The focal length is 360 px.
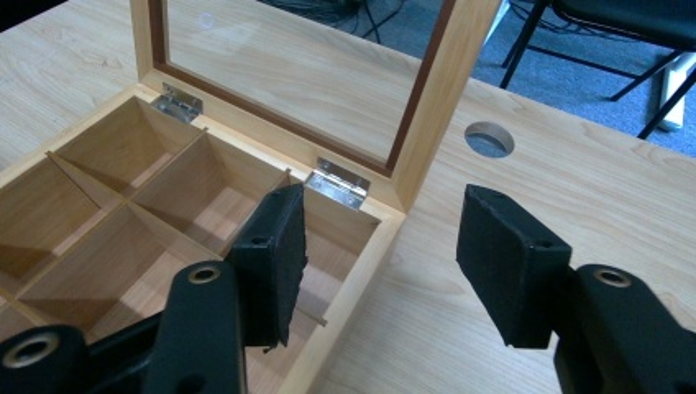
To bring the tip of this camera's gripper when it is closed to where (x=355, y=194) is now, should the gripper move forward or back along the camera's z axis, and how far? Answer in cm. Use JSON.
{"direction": "forward", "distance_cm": 11.1}

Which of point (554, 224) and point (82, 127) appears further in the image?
point (554, 224)

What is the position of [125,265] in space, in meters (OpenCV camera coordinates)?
(-0.147, 0.045, 0.235)

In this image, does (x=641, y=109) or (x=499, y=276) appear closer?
(x=499, y=276)

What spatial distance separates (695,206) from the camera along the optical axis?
32.3cm

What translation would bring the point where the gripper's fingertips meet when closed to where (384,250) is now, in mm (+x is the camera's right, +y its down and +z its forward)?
(12, 24, 90)

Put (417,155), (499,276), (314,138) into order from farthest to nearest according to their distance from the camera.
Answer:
(314,138) → (417,155) → (499,276)

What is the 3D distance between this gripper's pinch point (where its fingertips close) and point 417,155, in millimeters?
97

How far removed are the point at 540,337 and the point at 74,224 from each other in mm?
310

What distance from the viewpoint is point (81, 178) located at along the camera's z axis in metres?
0.231

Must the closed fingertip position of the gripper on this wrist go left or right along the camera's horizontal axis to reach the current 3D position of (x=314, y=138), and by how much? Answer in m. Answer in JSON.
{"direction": "left", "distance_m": 0.030}

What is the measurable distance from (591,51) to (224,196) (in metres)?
1.748

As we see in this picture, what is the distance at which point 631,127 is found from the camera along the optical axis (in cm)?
123.9

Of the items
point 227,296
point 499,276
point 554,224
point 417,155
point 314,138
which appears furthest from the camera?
point 554,224

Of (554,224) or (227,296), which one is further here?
(554,224)

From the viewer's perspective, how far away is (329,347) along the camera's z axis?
0.172m

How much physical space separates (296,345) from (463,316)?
12.0 cm

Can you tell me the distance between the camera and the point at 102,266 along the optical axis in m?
0.217

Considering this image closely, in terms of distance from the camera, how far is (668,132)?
1.221m

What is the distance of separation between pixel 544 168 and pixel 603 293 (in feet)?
1.030

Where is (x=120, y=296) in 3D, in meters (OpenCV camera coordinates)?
(-0.156, 0.069, 0.244)

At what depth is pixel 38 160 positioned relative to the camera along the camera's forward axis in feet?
0.739

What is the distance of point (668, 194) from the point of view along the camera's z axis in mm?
328

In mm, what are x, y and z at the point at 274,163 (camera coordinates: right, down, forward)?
(-47, -22, 234)

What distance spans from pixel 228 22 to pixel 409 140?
14.7 centimetres

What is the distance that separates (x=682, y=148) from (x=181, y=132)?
1.549 metres

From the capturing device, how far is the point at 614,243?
0.971ft
